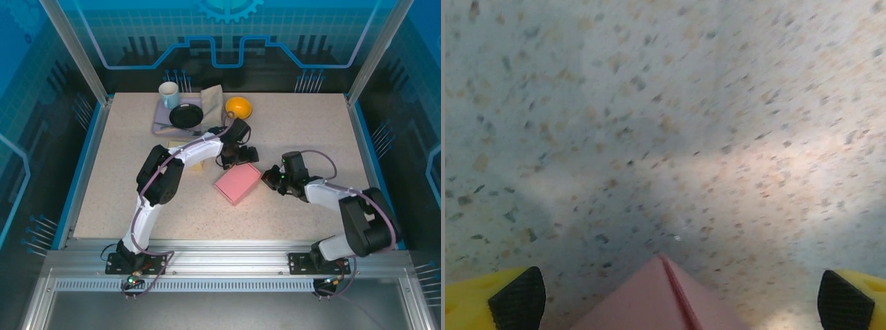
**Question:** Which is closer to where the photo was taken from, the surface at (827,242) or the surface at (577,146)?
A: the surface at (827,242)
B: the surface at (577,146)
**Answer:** B

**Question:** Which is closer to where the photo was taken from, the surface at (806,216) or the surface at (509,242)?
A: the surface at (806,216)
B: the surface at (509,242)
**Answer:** B

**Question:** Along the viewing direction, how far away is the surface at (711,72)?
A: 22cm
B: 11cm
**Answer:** B

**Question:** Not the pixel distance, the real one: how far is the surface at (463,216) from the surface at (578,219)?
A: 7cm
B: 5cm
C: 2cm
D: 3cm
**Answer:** D

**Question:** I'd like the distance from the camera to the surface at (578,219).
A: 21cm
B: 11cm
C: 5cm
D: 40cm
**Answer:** B

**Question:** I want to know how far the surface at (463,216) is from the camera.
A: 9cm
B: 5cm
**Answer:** A

